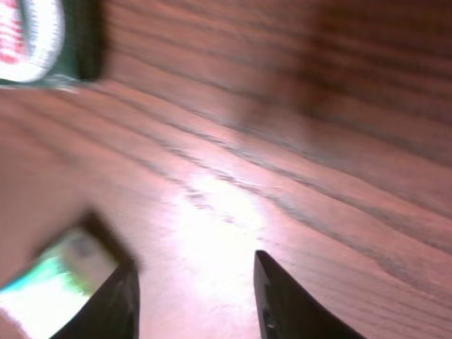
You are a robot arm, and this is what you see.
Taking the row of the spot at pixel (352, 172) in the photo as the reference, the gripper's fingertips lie below it.
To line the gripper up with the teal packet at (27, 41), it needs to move 3 in left.
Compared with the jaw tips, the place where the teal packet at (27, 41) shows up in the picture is higher.
